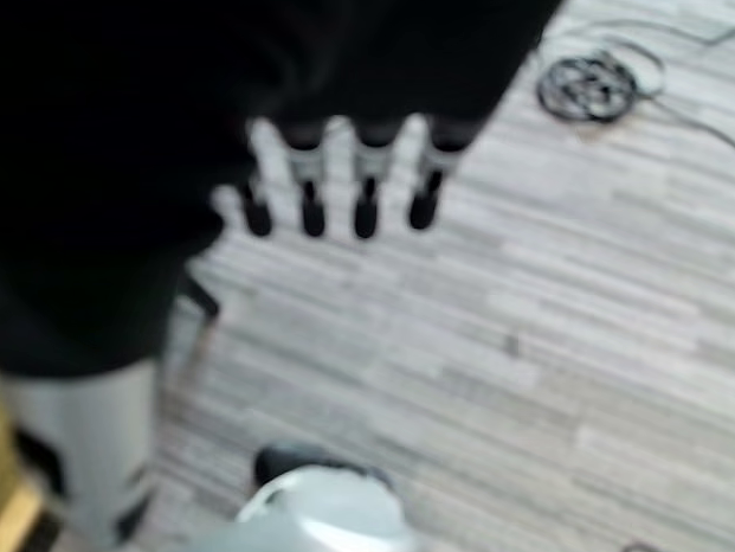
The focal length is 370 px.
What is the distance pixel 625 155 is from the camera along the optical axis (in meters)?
0.860

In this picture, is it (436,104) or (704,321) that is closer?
(436,104)

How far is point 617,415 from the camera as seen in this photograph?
0.612 m

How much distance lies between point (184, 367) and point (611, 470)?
0.687m

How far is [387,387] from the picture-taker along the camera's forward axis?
1.985ft

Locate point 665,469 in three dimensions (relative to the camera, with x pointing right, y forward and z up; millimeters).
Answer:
(458, 580, -298)

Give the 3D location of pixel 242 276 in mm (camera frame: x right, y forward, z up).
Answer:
(-230, 674, -1)

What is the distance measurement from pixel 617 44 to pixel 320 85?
128.7 cm

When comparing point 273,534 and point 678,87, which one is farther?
point 678,87

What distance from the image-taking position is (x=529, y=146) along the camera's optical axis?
854 millimetres

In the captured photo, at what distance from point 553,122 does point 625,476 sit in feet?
2.382

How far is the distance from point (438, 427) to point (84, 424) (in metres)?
0.578

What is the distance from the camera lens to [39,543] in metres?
0.436

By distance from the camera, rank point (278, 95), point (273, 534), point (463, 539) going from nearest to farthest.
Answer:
point (278, 95), point (273, 534), point (463, 539)

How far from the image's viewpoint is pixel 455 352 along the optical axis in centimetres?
63.9

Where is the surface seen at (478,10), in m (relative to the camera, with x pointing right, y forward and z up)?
(0.020, 0.072, 0.049)

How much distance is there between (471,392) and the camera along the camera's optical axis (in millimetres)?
611

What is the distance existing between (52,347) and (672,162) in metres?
1.104

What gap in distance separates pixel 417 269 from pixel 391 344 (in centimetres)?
15.5

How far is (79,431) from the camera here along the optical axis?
0.072 meters

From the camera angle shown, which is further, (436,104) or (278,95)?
(436,104)

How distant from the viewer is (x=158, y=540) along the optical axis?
1.584 feet

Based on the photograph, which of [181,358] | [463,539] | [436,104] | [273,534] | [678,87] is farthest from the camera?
[678,87]
